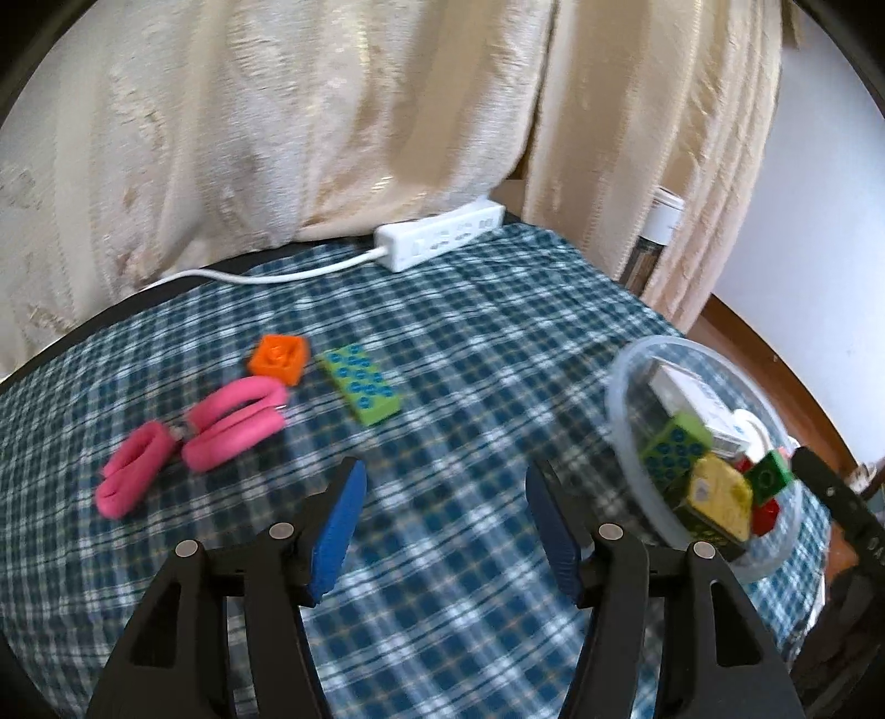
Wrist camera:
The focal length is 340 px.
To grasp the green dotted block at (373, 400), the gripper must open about 1.1 inches.
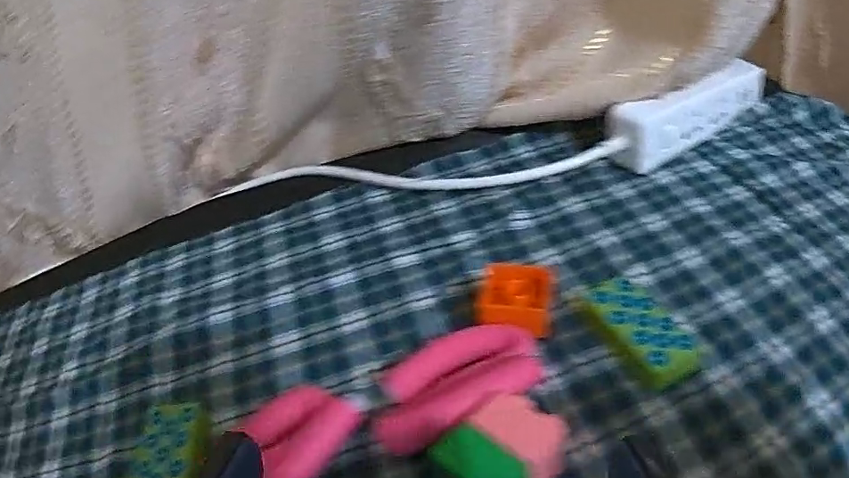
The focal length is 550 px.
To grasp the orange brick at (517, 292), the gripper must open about 1.4 inches.
